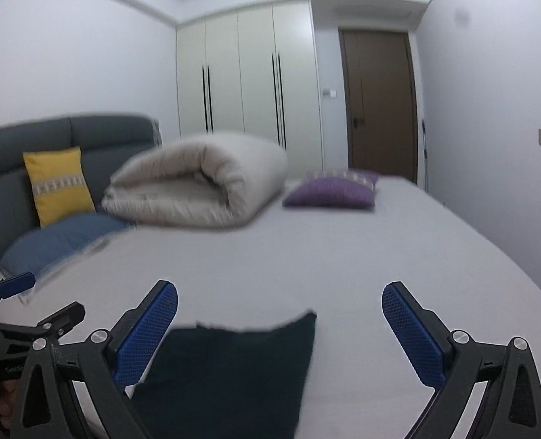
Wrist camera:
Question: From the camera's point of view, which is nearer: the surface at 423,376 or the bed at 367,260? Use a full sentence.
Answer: Checking the surface at 423,376 against the bed at 367,260, the one with less depth is the surface at 423,376.

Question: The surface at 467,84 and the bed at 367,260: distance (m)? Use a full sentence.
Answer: The surface at 467,84 and the bed at 367,260 sit about 2.152 m from each other.

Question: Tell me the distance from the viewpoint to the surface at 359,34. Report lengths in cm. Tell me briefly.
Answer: The surface at 359,34 is at a depth of 226.6 cm.

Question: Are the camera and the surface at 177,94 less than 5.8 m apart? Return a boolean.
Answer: True

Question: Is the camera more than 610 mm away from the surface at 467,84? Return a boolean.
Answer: True

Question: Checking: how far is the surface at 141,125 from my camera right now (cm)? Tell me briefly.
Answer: The depth of the surface at 141,125 is 170.2 cm.

